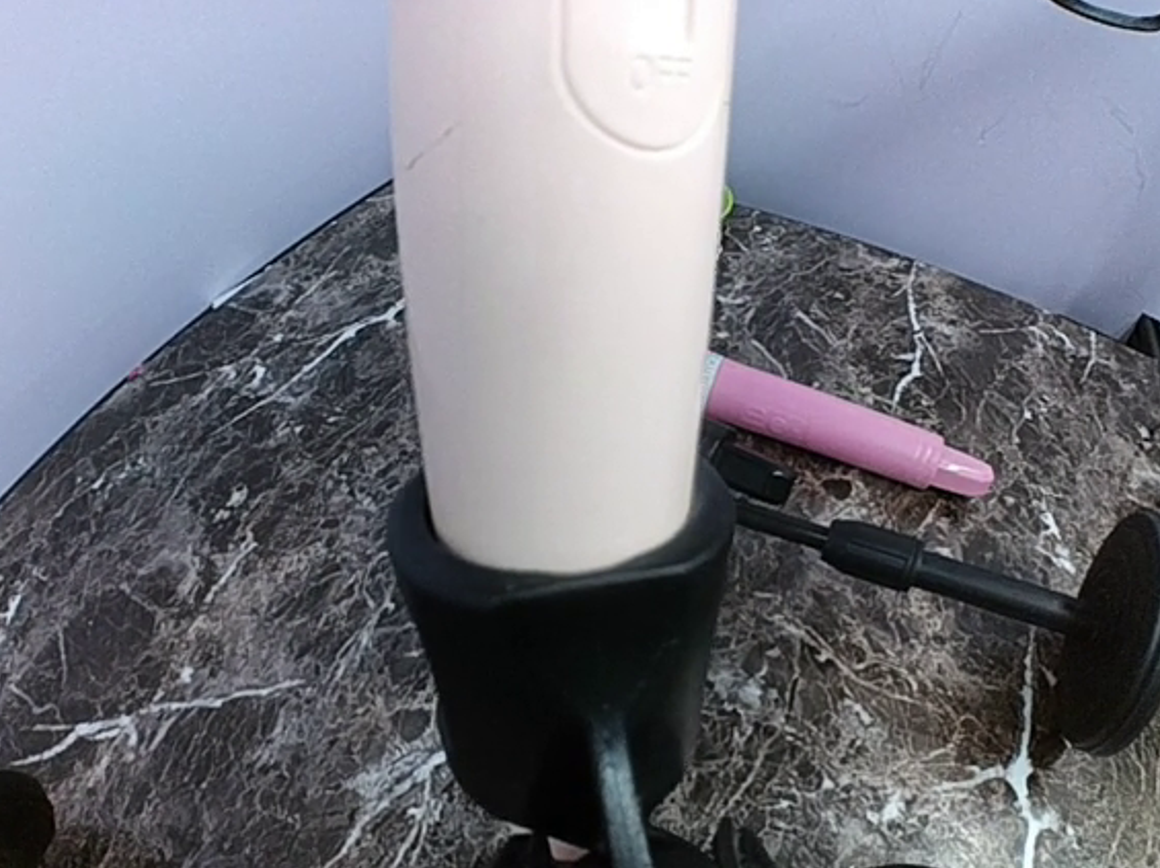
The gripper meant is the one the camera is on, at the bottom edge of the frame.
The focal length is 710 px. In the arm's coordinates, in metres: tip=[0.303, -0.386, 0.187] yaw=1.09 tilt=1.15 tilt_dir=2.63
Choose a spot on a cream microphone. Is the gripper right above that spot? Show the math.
Cream microphone: pixel (559, 117)
Where the gripper would land: (634, 862)
Offset right in the image ≈ -0.010 m
Offset up in the image ≈ 0.035 m
Image right, in the arm's axes = (cos(yaw), sin(yaw)) = (cos(1.09), sin(1.09)) = (0.462, 0.887)
Image up, in the arm's axes = (-sin(yaw), cos(yaw)) = (-0.887, 0.462)
Move = offset right × image right + offset up × image up = -0.010 × (0.462, 0.887) + 0.035 × (-0.887, 0.462) = (-0.036, 0.007) m
New position = tip + move = (0.303, -0.386) + (-0.036, 0.007) = (0.267, -0.379) m
Distance to move = √((-0.036)² + 0.007²) = 0.037 m
Lined up (within 0.02 m)? 0.037 ≥ 0.02, so no
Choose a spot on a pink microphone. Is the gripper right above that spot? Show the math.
Pink microphone: pixel (746, 399)
Where the gripper would land: (634, 862)
Offset right in the image ≈ 0.076 m
Offset up in the image ≈ 0.262 m
Image right, in the arm's axes = (cos(yaw), sin(yaw)) = (cos(1.09), sin(1.09)) = (0.462, 0.887)
Image up, in the arm's axes = (-sin(yaw), cos(yaw)) = (-0.887, 0.462)
Move = offset right × image right + offset up × image up = 0.076 × (0.462, 0.887) + 0.262 × (-0.887, 0.462) = (-0.197, 0.188) m
New position = tip + move = (0.303, -0.386) + (-0.197, 0.188) = (0.106, -0.198) m
Distance to move = √((-0.197)² + 0.188²) = 0.272 m
Lined up (within 0.02 m)? 0.272 ≥ 0.02, so no
